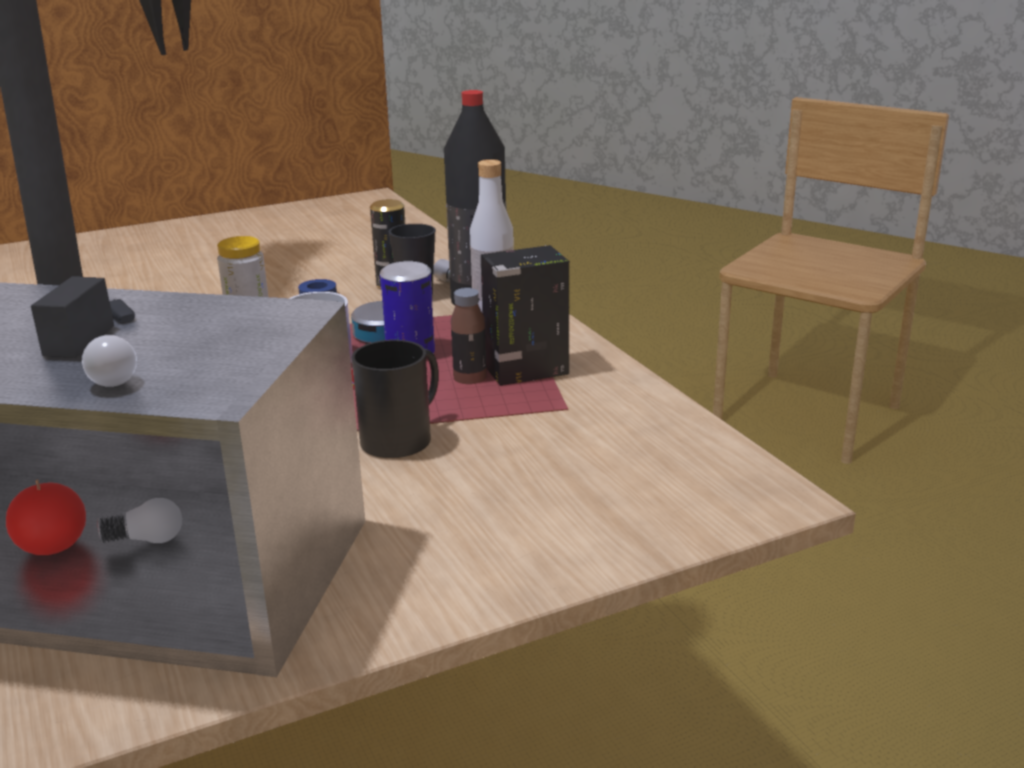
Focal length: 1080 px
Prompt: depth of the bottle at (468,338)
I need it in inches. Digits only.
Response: 52.9

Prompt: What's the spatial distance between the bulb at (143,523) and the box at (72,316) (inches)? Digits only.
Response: 9.0

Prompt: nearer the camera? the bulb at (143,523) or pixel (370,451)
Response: bulb at (143,523)

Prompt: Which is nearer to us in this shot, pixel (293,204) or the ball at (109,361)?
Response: ball at (109,361)

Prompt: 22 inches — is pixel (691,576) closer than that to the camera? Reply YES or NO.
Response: NO

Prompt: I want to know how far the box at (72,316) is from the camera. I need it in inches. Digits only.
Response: 34.7

